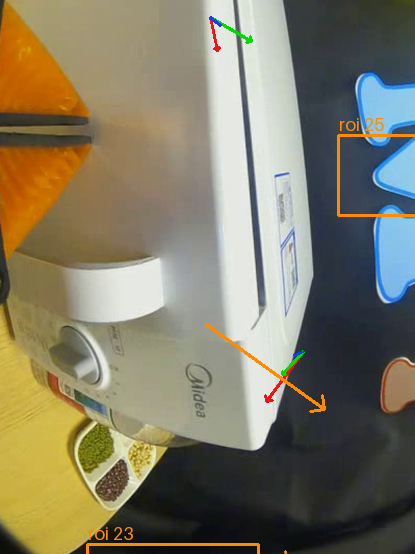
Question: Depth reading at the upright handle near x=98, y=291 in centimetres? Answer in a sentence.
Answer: From where the picture was taken, the upright handle near x=98, y=291 is about 11.2cm away.

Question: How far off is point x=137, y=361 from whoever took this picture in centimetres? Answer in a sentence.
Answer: Point x=137, y=361 is at a depth of 15.8cm.

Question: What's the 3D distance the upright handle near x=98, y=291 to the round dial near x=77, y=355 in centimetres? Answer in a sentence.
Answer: Taking depth into account, the upright handle near x=98, y=291 and the round dial near x=77, y=355 are 8.2cm apart.

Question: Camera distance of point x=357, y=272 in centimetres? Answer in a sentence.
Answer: From where the picture was taken, point x=357, y=272 is about 46.6cm away.

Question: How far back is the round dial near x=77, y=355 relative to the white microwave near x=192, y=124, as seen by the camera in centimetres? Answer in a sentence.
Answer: The round dial near x=77, y=355 is farther from the camera than the white microwave near x=192, y=124 by 6.7cm.

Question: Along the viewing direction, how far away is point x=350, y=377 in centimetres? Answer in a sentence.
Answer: From the lens, point x=350, y=377 is about 50.9cm away.

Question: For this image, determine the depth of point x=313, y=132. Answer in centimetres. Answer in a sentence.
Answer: The scene depth at point x=313, y=132 is 44.0cm.

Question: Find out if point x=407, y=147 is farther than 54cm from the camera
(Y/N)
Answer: N

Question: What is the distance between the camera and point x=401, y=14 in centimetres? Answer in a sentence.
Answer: Point x=401, y=14 has a depth from the camera of 32.7cm.

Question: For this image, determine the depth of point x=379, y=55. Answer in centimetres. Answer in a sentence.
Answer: The distance between the camera and point x=379, y=55 comes out to 36.7cm.

